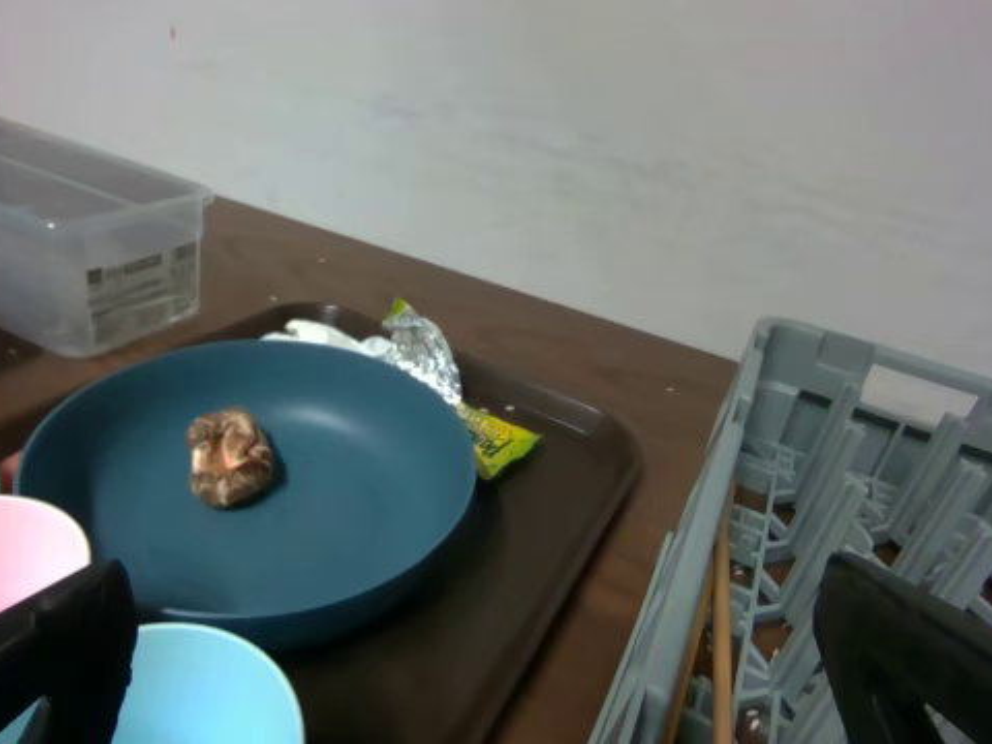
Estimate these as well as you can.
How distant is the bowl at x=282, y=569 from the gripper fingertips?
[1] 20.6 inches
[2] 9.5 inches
[2]
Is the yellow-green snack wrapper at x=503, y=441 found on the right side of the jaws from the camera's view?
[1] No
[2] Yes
[2]
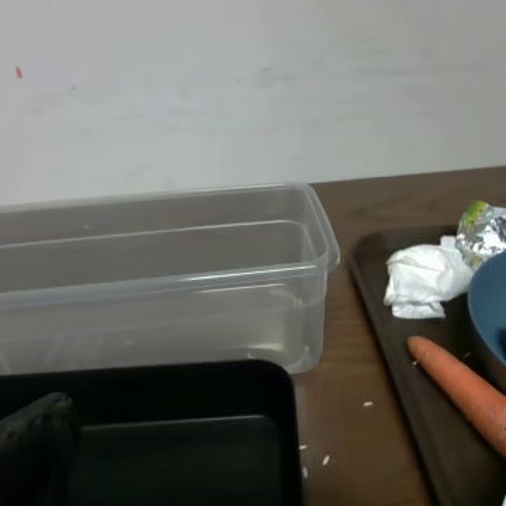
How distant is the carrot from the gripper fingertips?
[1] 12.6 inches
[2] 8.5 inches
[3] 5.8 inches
[2]
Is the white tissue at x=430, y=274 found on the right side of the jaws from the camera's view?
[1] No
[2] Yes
[2]
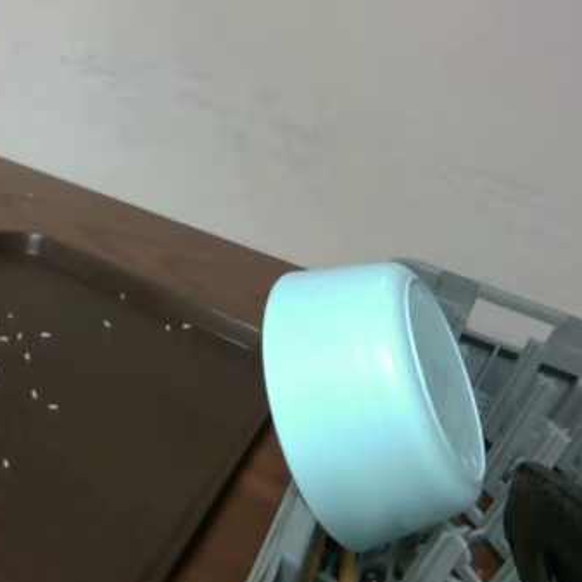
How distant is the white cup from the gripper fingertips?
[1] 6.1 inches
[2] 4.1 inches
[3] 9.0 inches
[2]
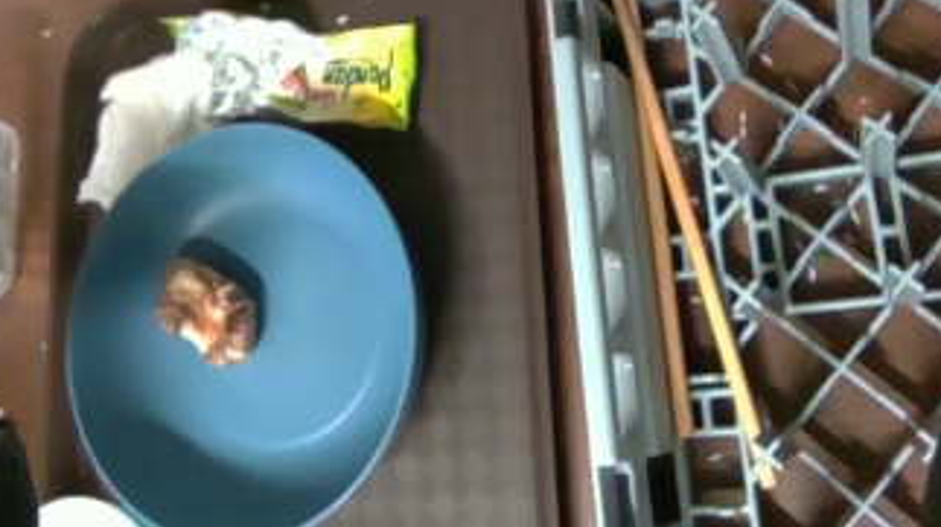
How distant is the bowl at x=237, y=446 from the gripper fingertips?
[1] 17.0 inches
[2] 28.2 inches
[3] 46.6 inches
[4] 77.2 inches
[1]
